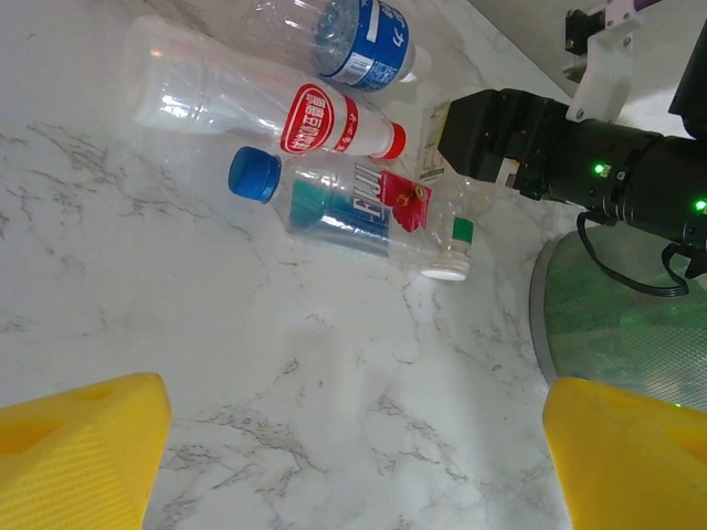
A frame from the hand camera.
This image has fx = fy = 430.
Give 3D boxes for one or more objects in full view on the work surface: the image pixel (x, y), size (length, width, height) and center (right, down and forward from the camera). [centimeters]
- clear plastic bottle: [175, 78]; [19.8, 4.7, 6.3]; [-4.2, -9.2, 28.3] cm

